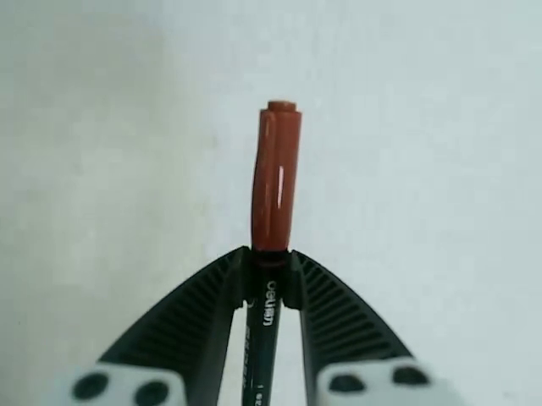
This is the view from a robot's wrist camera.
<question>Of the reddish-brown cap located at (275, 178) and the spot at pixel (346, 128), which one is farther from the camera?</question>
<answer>The spot at pixel (346, 128).</answer>
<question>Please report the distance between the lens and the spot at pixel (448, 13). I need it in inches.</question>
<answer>8.6 in from the camera.</answer>
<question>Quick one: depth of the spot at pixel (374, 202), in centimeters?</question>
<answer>It's about 24.3 cm away.</answer>
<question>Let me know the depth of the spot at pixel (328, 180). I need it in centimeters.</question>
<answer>Depth: 23.7 cm.</answer>
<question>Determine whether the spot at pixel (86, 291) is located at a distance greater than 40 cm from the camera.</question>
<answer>No.</answer>
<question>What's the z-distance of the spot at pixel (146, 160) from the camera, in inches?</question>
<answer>Maybe 8.7 in.</answer>
